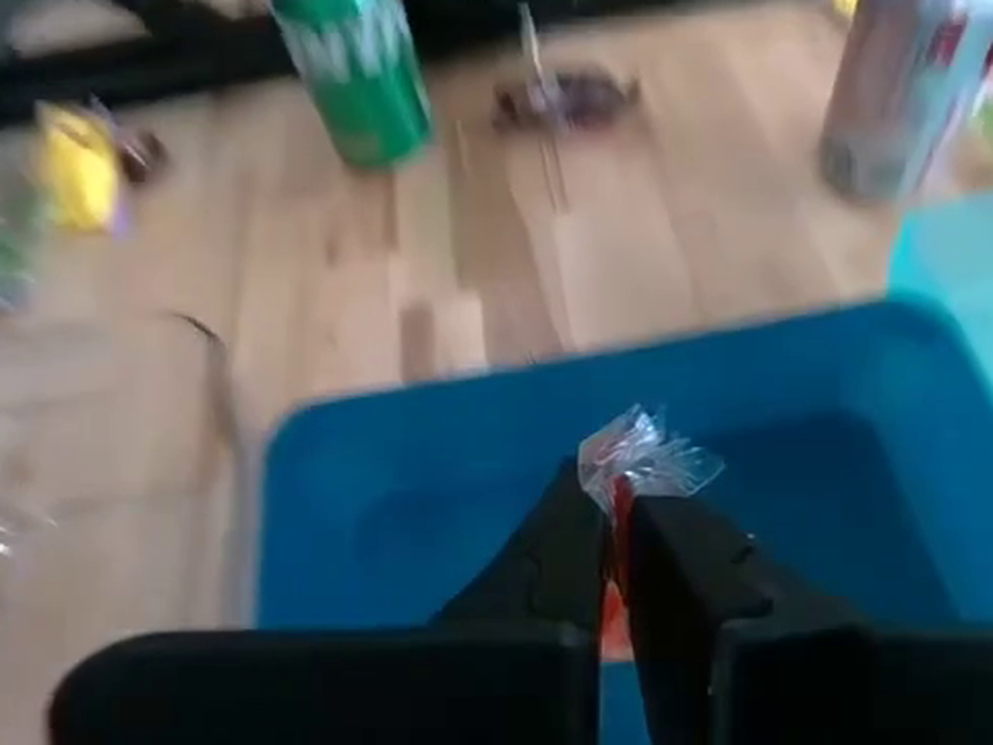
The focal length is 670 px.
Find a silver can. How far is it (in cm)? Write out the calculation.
Location: (921, 44)
Opposite edges: (842, 57), (961, 110)
Span in the image = √((961 − 842)² + (110 − 57)²) = 130 px
Physical span ≈ 6.0 cm
Depth = focal length × physical span / span in the image = 670 × 6.0 / 130 = 30.9 cm
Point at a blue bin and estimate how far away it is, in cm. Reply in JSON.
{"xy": [880, 487], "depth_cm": 27.9}
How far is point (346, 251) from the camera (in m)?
0.385
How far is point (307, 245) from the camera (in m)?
0.391
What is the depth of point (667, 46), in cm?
45.4
